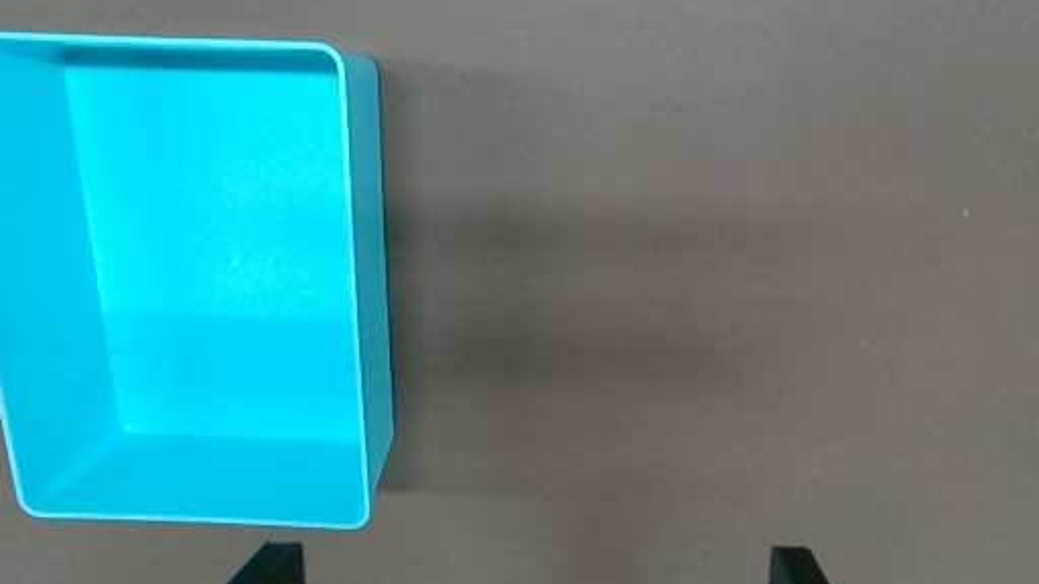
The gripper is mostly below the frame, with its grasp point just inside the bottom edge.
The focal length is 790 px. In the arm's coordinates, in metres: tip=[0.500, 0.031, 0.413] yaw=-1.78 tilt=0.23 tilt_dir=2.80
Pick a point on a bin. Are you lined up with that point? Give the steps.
Bin: at (372, 280)
Going straight down, the gripper lands at: (592, 175)
Gap right in the picture ≈ -0.148 m
Gap up in the picture ≈ -0.061 m
Picture right, in the arm's axes = (cos(yaw), sin(yaw)) = (cos(-1.78), sin(-1.78)) = (-0.208, -0.978)
Picture up, in the arm's axes = (-sin(yaw), cos(yaw)) = (0.978, -0.208)
Move = gap right * picture right + gap up * picture up = -0.148 * (-0.208, -0.978) + (-0.061) * (0.978, -0.208) = (-0.029, 0.157) m
Goal = tip + move = (0.500, 0.031) + (-0.029, 0.157) = (0.471, 0.188) m
Distance to move = sqrt((-0.029)^2 + 0.157^2) = 0.160 m
Lined up (within 0.02 m)? 0.160 >= 0.02, so no
